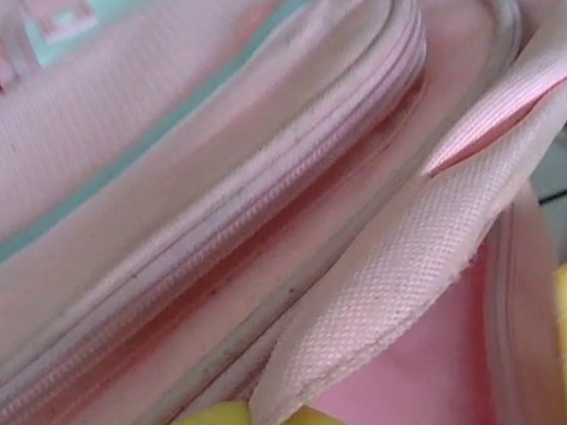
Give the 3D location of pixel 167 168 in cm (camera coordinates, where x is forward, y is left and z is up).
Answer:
(25.2, 4.7, 1.8)

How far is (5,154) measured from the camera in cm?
26.2

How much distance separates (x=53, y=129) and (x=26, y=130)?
1.2 cm

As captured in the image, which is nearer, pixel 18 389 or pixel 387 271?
pixel 387 271

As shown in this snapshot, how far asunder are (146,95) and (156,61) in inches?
0.77

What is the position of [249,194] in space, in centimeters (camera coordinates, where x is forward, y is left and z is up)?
(20.8, 1.1, 0.6)

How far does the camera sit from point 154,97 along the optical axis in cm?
28.1

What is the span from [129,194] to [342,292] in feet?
0.545

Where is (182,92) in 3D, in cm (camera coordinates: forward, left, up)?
(28.0, 4.6, 5.4)

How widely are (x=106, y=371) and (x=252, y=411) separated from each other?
0.138 meters

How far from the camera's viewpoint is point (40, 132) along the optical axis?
26.9cm

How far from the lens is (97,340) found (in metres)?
0.207

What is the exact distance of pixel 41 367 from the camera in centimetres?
20.5

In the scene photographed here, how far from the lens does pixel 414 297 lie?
9.9cm

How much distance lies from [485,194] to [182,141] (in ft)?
0.549

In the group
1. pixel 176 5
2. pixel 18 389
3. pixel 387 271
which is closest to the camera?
pixel 387 271

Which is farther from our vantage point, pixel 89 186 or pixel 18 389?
pixel 89 186

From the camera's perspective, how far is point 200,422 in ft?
0.274

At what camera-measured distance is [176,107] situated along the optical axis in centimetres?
27.5

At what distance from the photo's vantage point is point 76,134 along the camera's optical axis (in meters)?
0.271

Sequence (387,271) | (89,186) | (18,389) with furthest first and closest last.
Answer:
(89,186)
(18,389)
(387,271)

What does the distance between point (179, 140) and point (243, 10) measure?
0.280 feet
